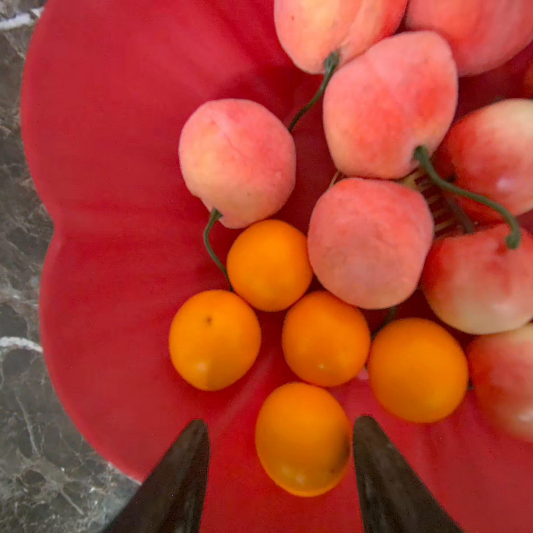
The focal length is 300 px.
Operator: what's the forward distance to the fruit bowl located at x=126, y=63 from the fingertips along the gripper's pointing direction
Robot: Roughly 59 mm.
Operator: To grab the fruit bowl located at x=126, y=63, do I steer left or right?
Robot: Left.
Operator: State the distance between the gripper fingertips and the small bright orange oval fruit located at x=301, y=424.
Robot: Roughly 7 mm.
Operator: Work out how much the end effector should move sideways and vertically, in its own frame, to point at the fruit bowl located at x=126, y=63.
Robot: Left 55 mm and up 100 mm.
